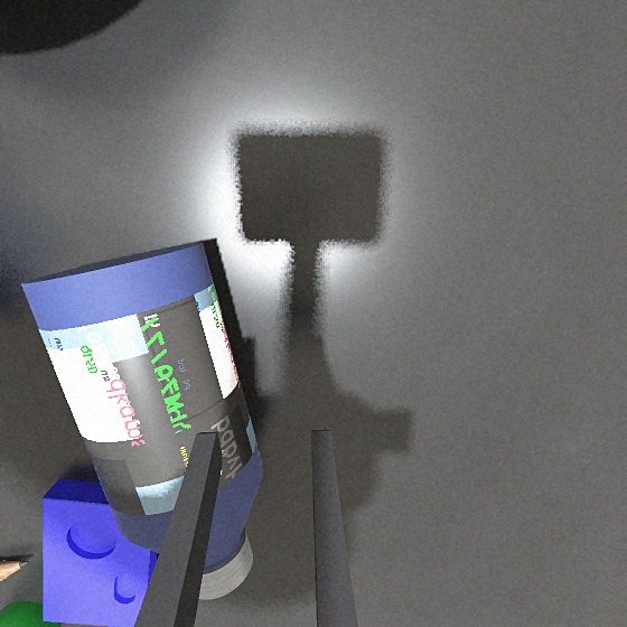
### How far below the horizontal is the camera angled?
75 deg

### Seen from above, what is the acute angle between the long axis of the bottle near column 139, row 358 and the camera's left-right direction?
79 deg

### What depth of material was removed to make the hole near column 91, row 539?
4 mm

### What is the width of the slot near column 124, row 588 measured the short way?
10 mm

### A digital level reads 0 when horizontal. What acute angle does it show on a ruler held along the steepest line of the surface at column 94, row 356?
5 deg

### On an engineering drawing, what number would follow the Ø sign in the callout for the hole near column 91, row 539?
23 mm

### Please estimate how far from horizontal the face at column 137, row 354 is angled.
18 deg

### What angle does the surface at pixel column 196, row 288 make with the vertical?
22 deg

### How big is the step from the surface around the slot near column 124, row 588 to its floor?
3 mm

